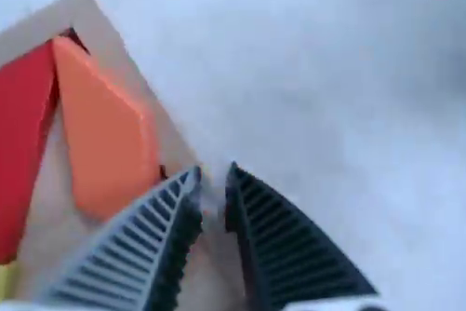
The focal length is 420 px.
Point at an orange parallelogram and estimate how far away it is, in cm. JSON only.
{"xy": [105, 138], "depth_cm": 12.6}
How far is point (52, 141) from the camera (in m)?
0.13
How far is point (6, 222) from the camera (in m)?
0.13
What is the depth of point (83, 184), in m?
0.13
